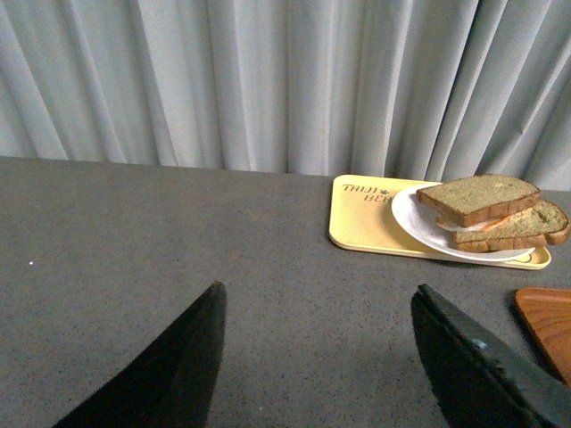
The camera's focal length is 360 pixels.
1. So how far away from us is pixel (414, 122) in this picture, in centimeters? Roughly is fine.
66cm
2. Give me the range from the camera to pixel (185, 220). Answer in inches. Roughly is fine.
23in
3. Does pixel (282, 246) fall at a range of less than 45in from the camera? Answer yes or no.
Yes
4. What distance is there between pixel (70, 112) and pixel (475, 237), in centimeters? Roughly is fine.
77cm
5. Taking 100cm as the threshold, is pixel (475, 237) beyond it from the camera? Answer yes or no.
No
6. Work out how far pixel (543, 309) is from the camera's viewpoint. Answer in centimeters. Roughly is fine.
40cm
